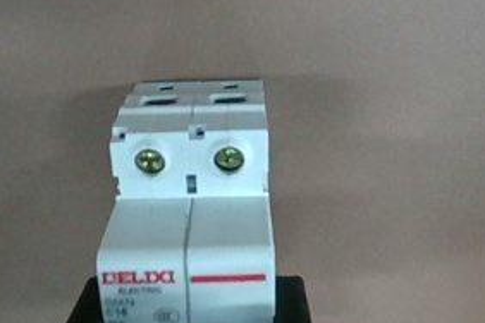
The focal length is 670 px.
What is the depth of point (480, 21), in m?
0.181
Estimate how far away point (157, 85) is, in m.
0.184
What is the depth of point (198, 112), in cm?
16.0
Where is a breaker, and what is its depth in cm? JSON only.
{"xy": [186, 260], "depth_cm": 13.2}
